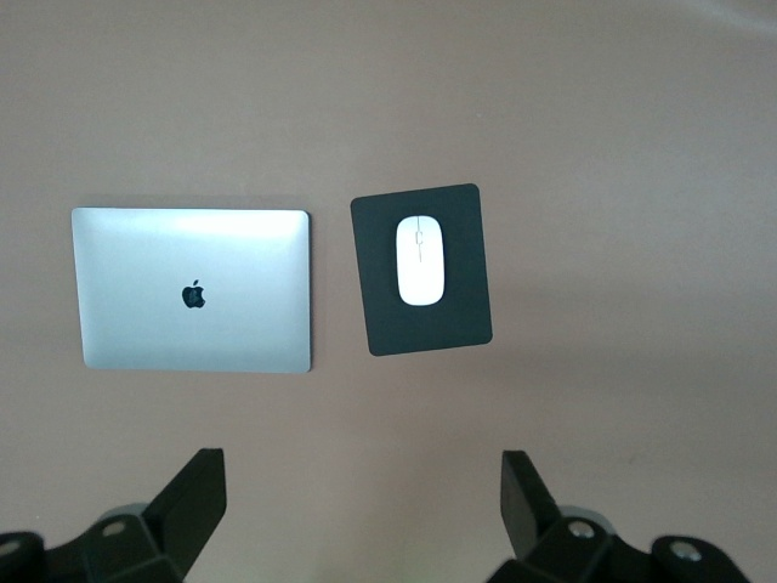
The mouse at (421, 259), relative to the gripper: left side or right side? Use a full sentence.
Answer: Measured against the claw, the mouse at (421, 259) lies right.
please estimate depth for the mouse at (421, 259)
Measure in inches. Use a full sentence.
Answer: Looking through the camera, the mouse at (421, 259) is about 23.1 inches away.
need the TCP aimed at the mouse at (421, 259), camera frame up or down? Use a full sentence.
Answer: For the fingers to point right at the mouse at (421, 259), the wrist-cam view says move up.
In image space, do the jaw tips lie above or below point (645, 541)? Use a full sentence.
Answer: The jaw tips appear above point (645, 541) in the picture.
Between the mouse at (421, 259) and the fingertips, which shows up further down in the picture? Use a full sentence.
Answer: In the picture, the fingertips appear further down.
